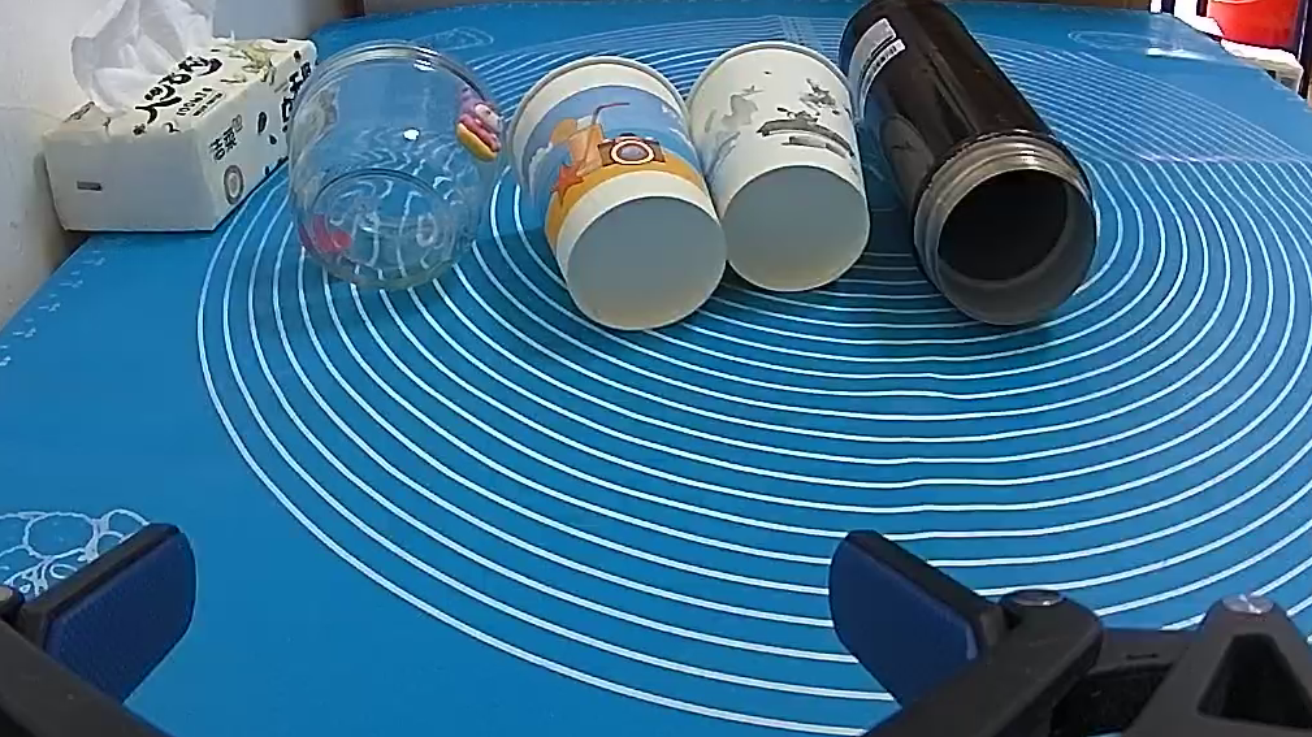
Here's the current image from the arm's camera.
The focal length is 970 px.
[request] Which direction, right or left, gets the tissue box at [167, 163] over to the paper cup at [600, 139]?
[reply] right
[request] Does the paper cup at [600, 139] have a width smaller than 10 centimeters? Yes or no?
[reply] yes
